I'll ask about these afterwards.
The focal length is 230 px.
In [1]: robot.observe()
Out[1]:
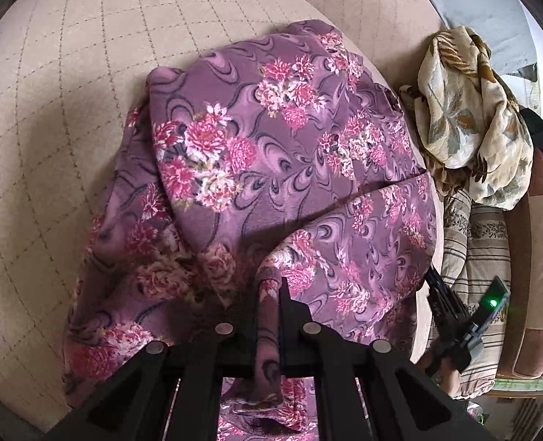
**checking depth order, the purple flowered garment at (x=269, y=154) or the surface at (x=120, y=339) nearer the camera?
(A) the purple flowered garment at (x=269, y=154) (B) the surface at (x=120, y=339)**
B

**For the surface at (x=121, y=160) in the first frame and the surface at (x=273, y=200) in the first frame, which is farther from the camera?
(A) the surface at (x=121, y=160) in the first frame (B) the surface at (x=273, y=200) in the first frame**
B

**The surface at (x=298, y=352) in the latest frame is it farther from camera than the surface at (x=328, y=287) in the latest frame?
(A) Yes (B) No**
B

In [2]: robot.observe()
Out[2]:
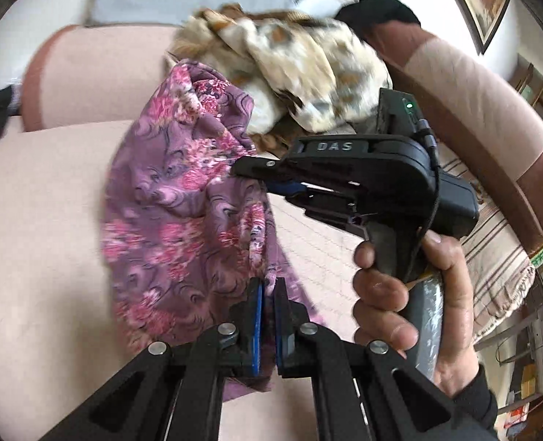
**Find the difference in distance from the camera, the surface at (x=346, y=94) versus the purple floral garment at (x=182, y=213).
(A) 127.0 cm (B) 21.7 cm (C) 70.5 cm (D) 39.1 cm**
B

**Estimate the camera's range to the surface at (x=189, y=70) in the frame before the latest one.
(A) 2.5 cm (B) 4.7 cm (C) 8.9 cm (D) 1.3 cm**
C

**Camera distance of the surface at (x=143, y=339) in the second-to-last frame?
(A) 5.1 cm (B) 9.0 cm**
B

